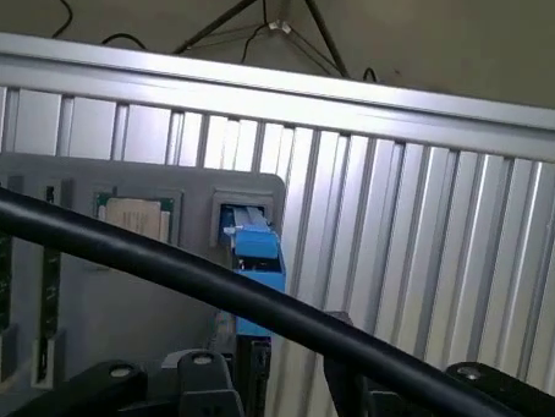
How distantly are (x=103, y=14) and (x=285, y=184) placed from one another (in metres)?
1.00

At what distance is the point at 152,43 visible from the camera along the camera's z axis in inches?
45.14

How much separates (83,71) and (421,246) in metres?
0.27

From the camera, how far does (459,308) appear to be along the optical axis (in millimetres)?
367

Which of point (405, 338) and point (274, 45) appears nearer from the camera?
point (405, 338)

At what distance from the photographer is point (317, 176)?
1.146ft

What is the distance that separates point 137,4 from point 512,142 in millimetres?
1036

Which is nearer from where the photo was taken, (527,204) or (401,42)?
(527,204)

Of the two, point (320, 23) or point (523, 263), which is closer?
point (523, 263)

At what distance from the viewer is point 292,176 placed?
0.35 metres

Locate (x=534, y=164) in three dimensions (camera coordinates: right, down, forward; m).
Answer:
(0.188, -0.032, 0.362)

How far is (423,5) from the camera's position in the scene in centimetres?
121.5

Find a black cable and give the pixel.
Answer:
[100, 237]

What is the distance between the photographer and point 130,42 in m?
1.14

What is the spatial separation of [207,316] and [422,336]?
161mm

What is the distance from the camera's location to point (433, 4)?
3.992 ft

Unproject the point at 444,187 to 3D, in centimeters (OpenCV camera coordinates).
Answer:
(12.2, -1.5, 36.0)

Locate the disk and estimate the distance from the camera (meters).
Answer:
(253,250), 0.182 meters

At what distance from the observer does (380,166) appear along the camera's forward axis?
352 millimetres
